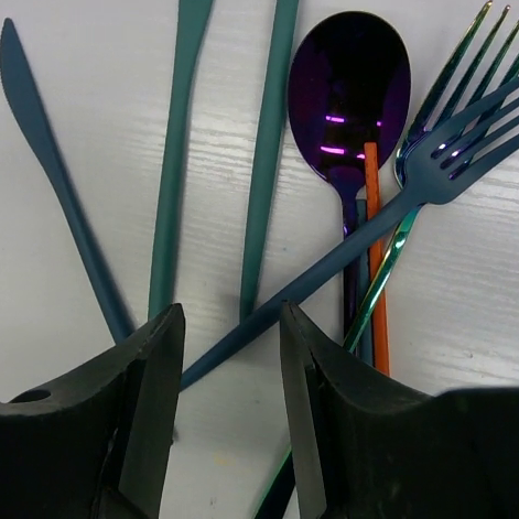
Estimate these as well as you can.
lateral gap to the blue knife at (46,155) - Left by 0.077 metres
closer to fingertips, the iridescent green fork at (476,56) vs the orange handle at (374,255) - The orange handle
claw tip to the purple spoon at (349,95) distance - 0.084 metres
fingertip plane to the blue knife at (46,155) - 0.067 metres
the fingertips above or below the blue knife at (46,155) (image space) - Below
